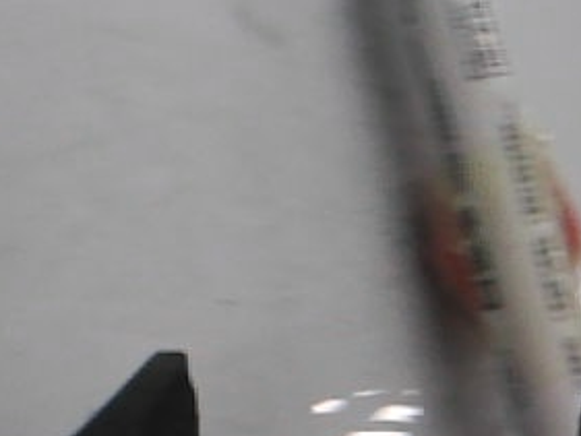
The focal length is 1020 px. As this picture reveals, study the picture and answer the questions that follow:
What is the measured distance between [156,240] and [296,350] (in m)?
0.03

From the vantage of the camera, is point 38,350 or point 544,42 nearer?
point 38,350

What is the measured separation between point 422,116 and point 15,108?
7.2 cm

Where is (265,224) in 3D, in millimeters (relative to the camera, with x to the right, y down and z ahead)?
(-4, 1, 179)

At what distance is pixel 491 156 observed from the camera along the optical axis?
16.5 cm

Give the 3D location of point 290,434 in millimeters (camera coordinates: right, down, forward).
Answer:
(0, 36, 176)

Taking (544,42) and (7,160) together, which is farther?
(544,42)

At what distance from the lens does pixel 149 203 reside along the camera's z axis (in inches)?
6.88

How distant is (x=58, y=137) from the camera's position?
0.565ft

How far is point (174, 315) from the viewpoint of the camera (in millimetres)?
174

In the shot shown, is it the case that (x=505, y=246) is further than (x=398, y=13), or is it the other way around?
(x=398, y=13)

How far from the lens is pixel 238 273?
17.7 centimetres

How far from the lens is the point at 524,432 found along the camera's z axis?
167 millimetres

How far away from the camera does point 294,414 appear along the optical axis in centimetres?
17.7

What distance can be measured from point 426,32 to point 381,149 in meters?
0.03

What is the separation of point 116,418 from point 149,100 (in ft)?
0.29

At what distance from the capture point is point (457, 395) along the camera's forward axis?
185 mm

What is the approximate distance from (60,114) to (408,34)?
0.06 meters

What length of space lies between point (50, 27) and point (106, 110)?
0.054 ft

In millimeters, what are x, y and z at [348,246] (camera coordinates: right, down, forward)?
(10, 5, 183)

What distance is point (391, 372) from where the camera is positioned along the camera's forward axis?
182mm
